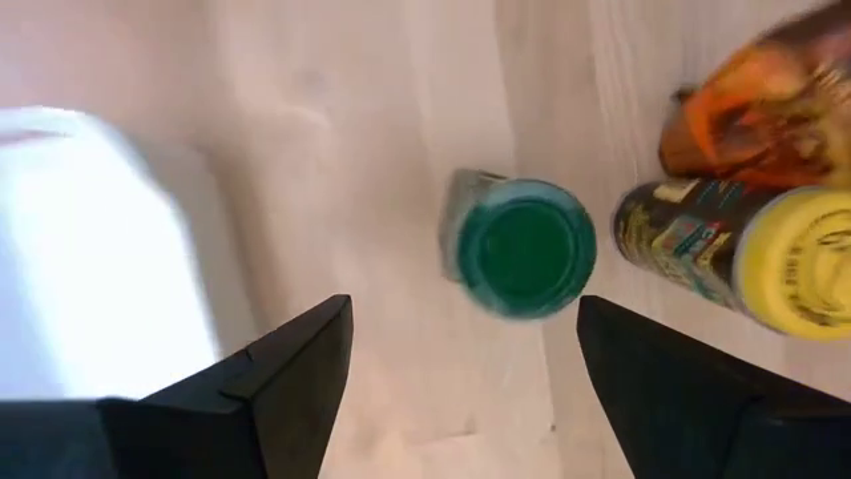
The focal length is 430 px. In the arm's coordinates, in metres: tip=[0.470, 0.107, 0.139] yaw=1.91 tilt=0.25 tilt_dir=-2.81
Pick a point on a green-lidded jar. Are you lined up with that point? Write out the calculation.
Green-lidded jar: pixel (523, 249)
Going straight down, the gripper lands at: (461, 296)
Error right in the image ≈ 0.019 m
Error up in the image ≈ 0.015 m
Image right, in the arm's axes = (cos(yaw), sin(yaw)) = (cos(1.91), sin(1.91)) = (-0.333, 0.943)
Image up, in the arm's axes = (-sin(yaw), cos(yaw)) = (-0.943, -0.333)
Move = error right × image right + error up × image up = 0.019 × (-0.333, 0.943) + 0.015 × (-0.943, -0.333) = (-0.020, 0.013) m
Target = tip + move = (0.470, 0.107) + (-0.020, 0.013) = (0.450, 0.120) m
Distance to move = √((-0.020)² + 0.013²) = 0.024 m
Lined up (within 0.02 m)? 0.024 ≥ 0.02, so no
